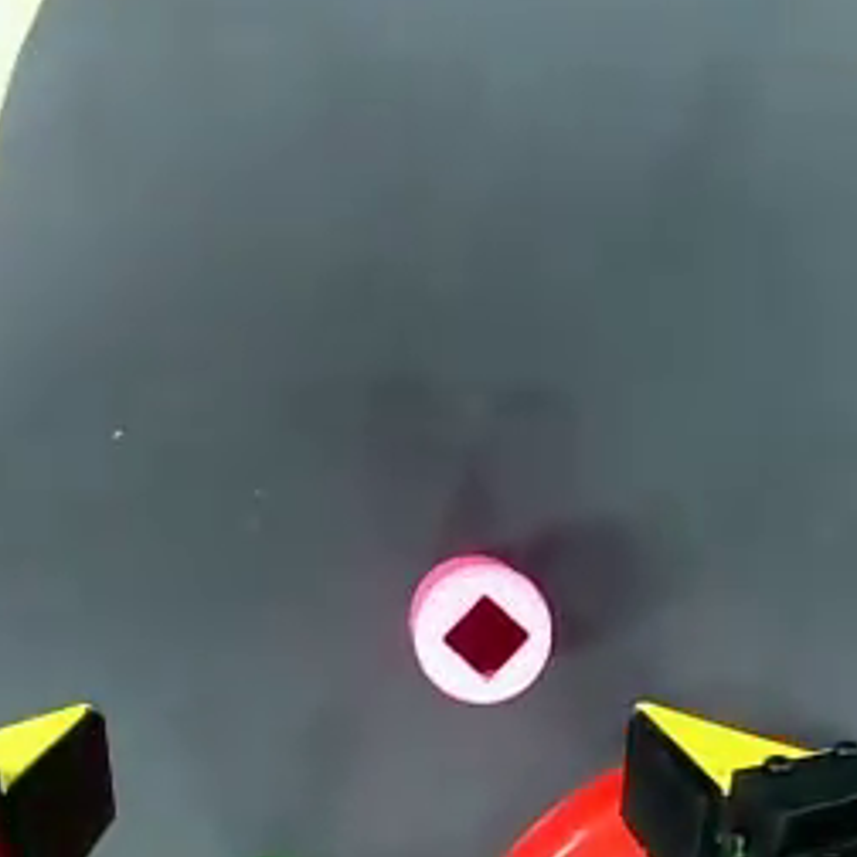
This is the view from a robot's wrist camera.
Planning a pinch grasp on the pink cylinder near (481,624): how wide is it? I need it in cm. 3.9 cm
